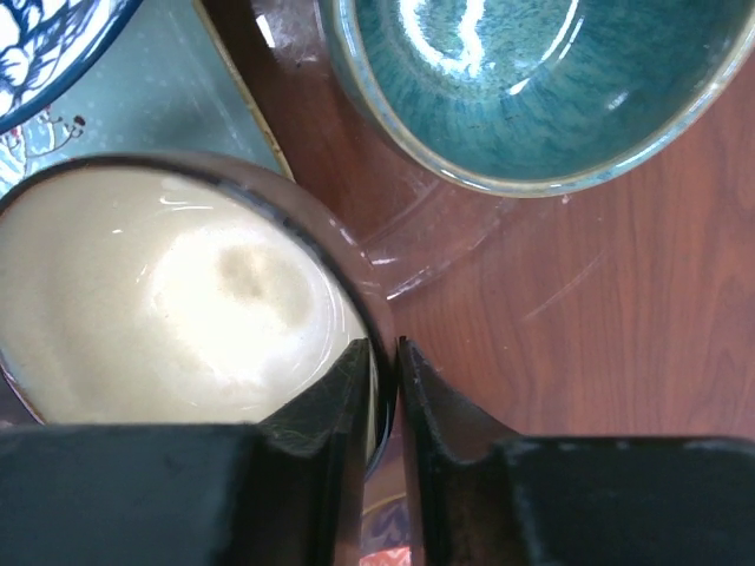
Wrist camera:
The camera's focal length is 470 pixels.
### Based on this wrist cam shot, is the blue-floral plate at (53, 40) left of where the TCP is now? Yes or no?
yes

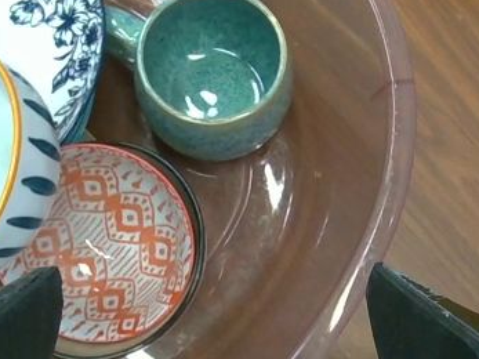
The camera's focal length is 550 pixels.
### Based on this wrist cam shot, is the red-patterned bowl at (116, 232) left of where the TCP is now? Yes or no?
yes

